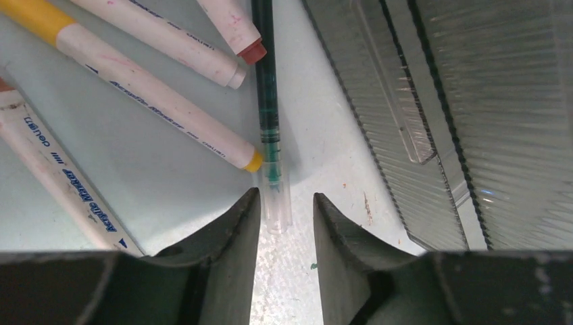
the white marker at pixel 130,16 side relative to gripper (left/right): left
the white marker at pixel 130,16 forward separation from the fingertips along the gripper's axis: 3.0 centimetres
